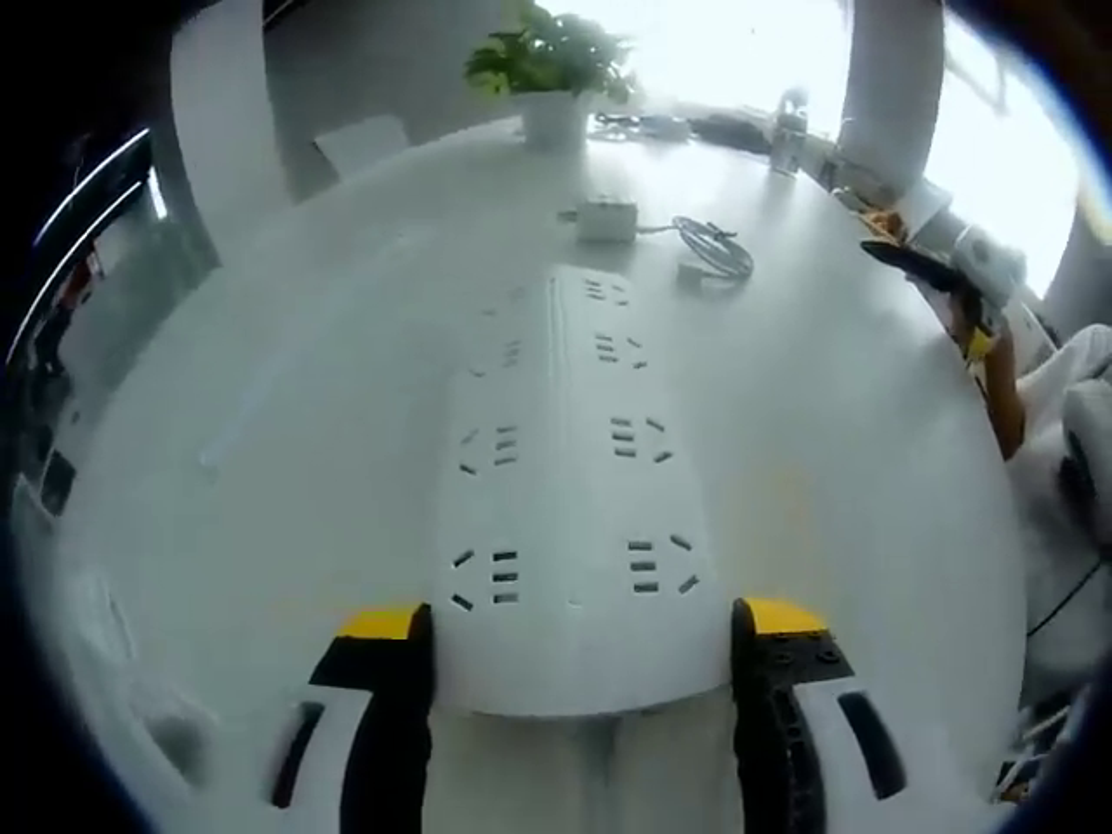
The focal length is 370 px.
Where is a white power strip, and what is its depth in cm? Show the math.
Position in the image: (560, 469)
Endpoints: (433, 512), (696, 469)
Size in the image = sqrt((696 - 433)**2 + (512 - 469)**2) = 266 px
True size ~ 8.8 cm
Distance = focal length * true size / size in the image = 370 * 8.8 / 266 = 12.2 cm
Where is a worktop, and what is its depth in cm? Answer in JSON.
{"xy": [296, 417], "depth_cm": 17.3}
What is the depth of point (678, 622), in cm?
8.6
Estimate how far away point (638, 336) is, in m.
0.161
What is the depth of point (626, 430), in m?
0.125
